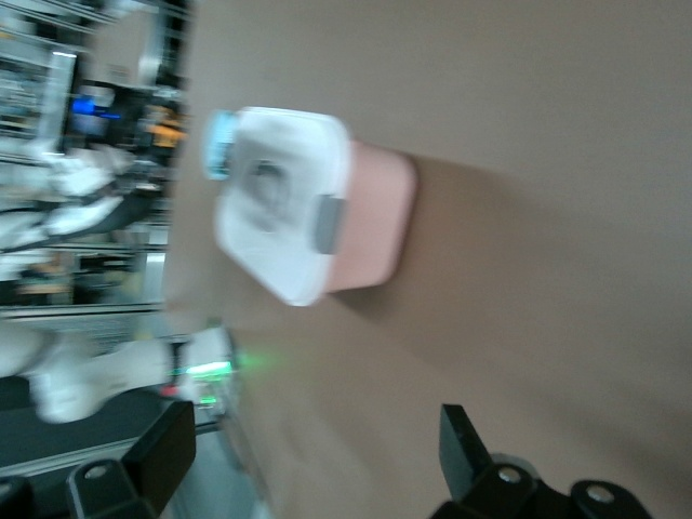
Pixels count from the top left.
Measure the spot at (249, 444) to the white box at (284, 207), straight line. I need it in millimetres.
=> Approximately 663 millimetres
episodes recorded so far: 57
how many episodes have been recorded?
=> 57 episodes have been recorded so far.
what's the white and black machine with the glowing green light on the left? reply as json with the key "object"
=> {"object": "robot arm"}
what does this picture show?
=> a blurry, sideways view of a pink container with a white lid on a plain tan surface, with black gripper parts at the bottom and robotic equipment on the left.
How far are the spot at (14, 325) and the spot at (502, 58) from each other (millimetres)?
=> Approximately 957 millimetres
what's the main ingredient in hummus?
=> chickpeas
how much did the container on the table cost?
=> i can't tell its price from the photo.
